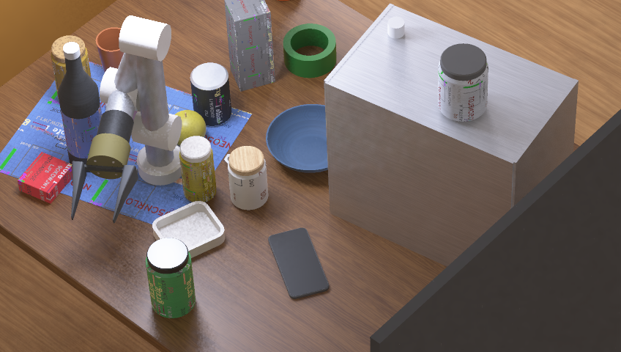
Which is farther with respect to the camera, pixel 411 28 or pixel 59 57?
pixel 59 57

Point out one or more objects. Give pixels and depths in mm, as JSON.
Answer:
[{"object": "bottle", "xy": [78, 105], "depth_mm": 4286}, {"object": "box", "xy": [250, 42], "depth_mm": 4465}]

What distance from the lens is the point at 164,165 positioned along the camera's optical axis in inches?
172.38

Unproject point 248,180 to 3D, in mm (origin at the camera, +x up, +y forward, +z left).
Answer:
(-7, 4276, 115)

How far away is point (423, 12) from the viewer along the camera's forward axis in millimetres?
5595

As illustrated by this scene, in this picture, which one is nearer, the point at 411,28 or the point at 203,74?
the point at 411,28

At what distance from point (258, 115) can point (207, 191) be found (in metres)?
0.246

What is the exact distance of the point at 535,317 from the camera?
396.4 centimetres

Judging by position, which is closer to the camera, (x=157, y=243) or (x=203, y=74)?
(x=157, y=243)

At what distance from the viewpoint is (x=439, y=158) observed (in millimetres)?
4032

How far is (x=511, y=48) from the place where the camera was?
5502mm

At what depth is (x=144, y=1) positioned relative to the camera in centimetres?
473.7

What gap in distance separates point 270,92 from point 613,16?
131.6cm

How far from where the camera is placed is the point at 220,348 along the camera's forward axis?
4130 millimetres

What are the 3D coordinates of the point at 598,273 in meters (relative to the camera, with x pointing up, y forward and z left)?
(-0.174, 4.088, -0.513)

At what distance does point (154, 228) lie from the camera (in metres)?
4.293

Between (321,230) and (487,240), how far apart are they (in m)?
0.693

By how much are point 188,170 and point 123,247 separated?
7.43 inches
